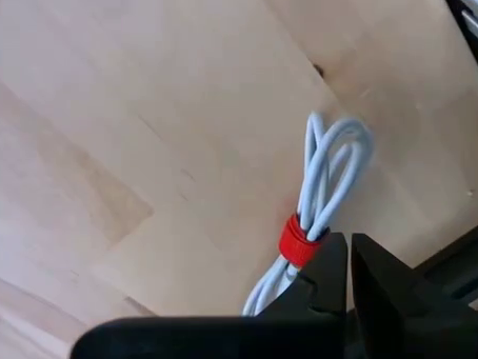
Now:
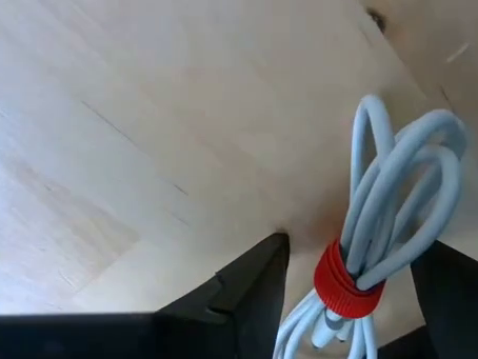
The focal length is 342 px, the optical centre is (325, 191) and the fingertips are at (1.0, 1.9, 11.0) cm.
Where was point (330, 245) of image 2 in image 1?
[290, 218]
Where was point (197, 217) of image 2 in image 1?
[199, 195]
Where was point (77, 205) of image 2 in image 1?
[113, 186]
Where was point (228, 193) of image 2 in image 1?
[223, 177]
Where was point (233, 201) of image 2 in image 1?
[226, 183]
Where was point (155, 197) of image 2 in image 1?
[172, 179]
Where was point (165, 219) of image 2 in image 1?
[176, 196]
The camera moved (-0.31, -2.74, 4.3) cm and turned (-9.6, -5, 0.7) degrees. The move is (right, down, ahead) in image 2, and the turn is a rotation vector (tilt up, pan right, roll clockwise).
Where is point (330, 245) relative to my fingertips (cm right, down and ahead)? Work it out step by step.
Match in image 1: (290, 218)
Lens distortion: small
With the camera's turn undone = (290, 218) rotated by (9.6, 5, -0.7) degrees = (320, 161)
Disparity in y = 161 - 245 = -84 px
Pixels from centre = 161 - 191 = -30 px
Depth = (focal length · move down - pixels from centre · move ahead) / disparity = (342 · (-2.74) - (-30) · 4.3) / (-84) = (-937.08 - (-129)) / (-84) = -808.08 / (-84) = 9.6 cm
Right of the camera = (x - centre x) · depth / focal length = (330 - 325) · 9.6 / 342 = 0.1 cm
Down from the camera = (y - centre y) · depth / focal length = (245 - 191) · 9.6 / 342 = 1.5 cm
Offset = (right, down, depth) - fingertips = (0.1, 1.5, 9.6) - (1.0, 1.9, 11.0) = (-0.9, -0.4, -1.4) cm
Between the fingers? yes
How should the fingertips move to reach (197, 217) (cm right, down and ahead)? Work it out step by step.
Match in image 1: (199, 195)
Lens distortion: small
With the camera's turn undone = (199, 195) rotated by (9.6, 5, -0.7) degrees = (230, 139)
Disparity in y = 139 - 217 = -78 px
Pixels from centre = 139 - 191 = -52 px
Depth = (focal length · move down - pixels from centre · move ahead) / disparity = (342 · (-2.74) - (-52) · 4.3) / (-78) = (-937.08 - (-223.6)) / (-78) = -713.48 / (-78) = 9.1 cm
Right of the camera = (x - centre x) · depth / focal length = (197 - 325) · 9.1 / 342 = -3.4 cm
Down from the camera = (y - centre y) · depth / focal length = (217 - 191) · 9.1 / 342 = 0.7 cm
Offset = (right, down, depth) - fingertips = (-3.4, 0.7, 9.1) - (1.0, 1.9, 11.0) = (-4.4, -1.2, -1.9) cm
Between the fingers? maybe
